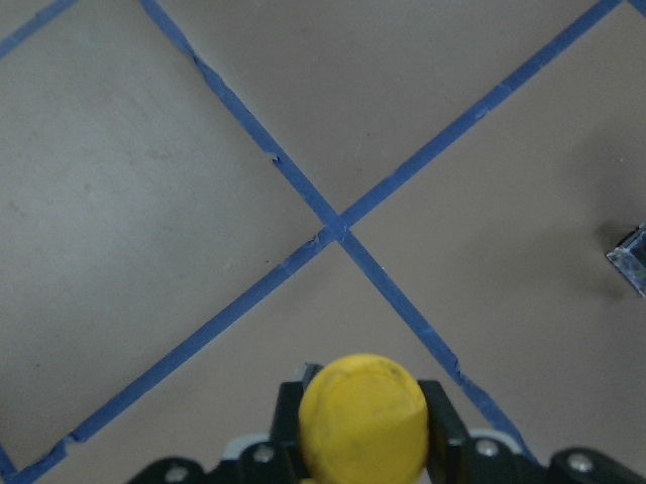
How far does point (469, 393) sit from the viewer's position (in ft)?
0.87

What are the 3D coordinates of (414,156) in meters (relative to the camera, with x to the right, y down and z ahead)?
(0.054, -0.052, 0.286)

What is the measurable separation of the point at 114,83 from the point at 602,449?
36.6 centimetres

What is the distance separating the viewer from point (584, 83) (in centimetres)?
28.7

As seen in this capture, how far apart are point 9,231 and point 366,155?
0.753 ft

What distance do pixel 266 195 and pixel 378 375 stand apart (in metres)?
0.17

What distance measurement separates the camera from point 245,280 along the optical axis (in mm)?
282

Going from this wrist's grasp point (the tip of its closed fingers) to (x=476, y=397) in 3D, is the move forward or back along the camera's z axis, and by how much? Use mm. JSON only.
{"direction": "forward", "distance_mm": 104}

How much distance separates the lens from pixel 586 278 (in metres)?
0.27

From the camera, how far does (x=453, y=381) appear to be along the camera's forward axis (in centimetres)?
26.6

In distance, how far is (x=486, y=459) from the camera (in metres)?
0.11

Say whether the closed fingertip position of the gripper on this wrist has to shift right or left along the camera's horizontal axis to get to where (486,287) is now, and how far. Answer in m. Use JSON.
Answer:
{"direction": "right", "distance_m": 0.082}

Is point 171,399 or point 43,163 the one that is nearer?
point 171,399

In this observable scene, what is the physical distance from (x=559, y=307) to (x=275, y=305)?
164 millimetres

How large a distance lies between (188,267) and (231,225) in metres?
0.04

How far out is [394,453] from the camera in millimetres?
131

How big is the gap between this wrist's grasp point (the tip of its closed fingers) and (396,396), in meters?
0.03

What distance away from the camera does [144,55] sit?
0.31m

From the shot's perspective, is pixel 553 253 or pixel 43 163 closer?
pixel 553 253

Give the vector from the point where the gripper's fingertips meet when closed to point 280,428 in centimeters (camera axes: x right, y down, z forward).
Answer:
(-2.4, -0.7, -3.3)

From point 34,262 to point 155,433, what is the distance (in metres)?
0.13

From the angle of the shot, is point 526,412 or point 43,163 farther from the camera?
point 43,163

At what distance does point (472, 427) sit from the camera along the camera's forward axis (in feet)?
0.86

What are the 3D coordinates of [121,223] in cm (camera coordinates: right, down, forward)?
(-12.6, -1.2, 29.1)

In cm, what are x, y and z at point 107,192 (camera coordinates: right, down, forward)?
(-13.7, -3.1, 29.5)
